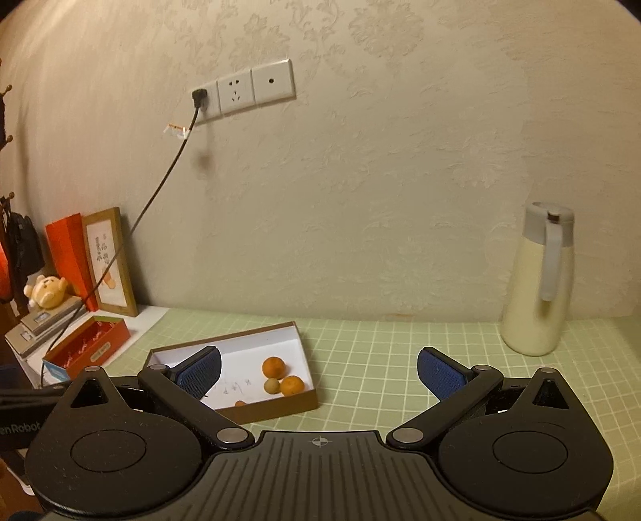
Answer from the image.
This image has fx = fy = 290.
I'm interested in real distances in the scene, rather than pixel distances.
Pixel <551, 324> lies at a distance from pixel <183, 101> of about 919 mm.
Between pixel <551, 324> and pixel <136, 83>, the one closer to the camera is pixel <551, 324>.
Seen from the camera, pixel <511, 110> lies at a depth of 415 mm.
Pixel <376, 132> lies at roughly 518 mm from the camera.
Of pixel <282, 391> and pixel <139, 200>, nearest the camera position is pixel <282, 391>.
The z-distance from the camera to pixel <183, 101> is 588 mm.
